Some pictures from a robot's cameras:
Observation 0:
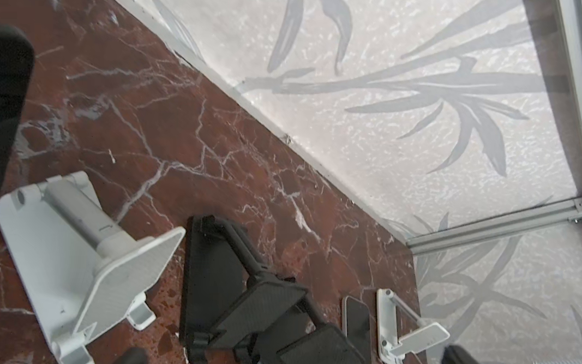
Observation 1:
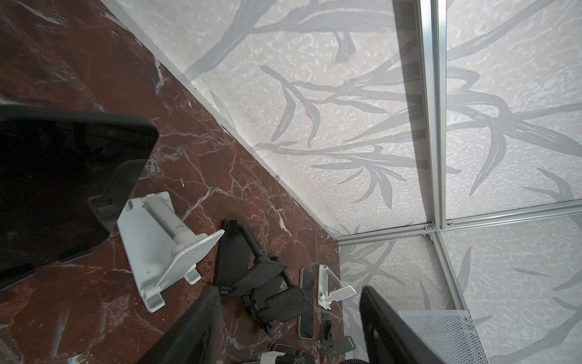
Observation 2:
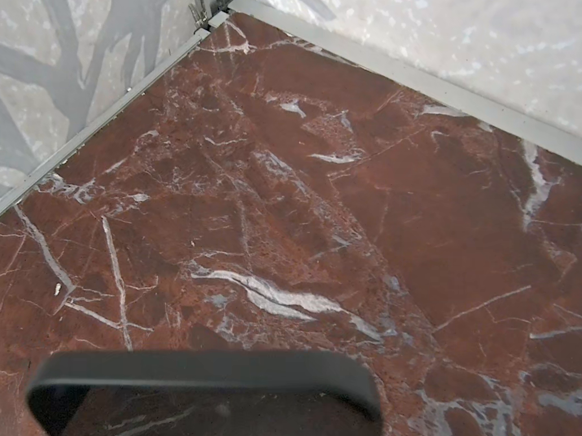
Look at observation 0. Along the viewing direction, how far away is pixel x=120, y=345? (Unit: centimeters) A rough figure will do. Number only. 29
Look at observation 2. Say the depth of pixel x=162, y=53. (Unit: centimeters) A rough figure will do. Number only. 44
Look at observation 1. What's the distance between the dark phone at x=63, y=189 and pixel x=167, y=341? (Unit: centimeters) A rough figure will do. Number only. 12
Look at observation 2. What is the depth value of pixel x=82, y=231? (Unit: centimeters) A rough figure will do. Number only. 27
